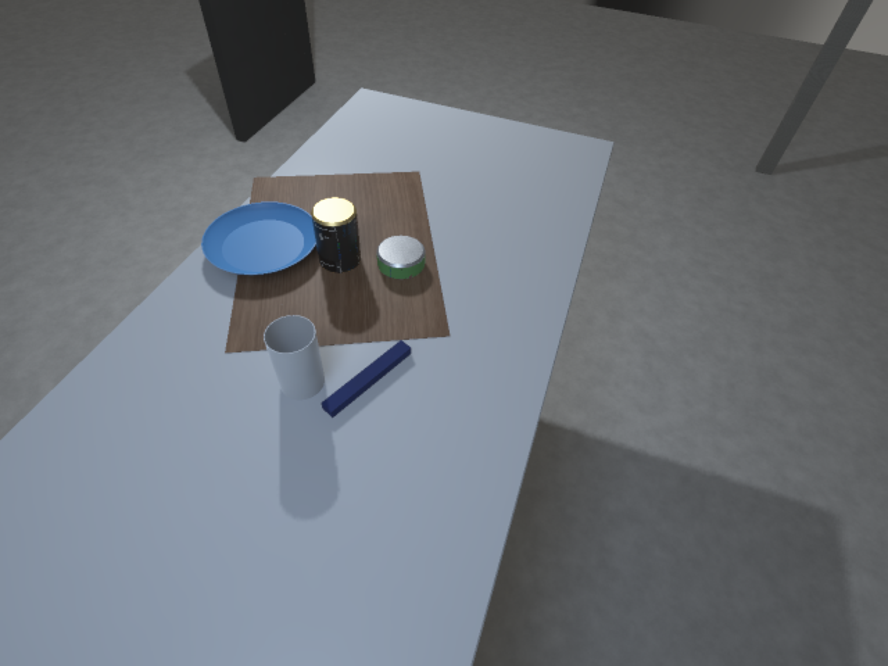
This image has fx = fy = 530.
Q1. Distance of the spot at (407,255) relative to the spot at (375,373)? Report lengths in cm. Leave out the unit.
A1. 24

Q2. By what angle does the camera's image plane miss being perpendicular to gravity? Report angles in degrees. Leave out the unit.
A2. 41

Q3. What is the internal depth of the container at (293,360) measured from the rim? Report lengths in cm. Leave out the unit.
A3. 10

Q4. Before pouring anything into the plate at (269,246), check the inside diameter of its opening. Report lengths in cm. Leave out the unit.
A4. 20

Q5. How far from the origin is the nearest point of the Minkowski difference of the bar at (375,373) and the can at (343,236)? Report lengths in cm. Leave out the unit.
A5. 19

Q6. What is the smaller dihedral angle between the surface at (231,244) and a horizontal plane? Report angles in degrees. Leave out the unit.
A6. 1

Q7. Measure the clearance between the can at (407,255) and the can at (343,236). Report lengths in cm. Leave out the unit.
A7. 3

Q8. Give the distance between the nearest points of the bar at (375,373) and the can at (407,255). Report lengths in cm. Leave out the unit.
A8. 15

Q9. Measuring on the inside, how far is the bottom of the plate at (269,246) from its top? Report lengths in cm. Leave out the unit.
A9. 2

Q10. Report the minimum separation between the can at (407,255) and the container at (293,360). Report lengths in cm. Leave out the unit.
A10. 22

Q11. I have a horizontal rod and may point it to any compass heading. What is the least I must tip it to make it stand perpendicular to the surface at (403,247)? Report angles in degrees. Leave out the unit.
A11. 90

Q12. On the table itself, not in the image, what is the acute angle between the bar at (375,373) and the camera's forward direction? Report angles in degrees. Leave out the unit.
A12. 39

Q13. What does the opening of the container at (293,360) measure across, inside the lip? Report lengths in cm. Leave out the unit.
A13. 6

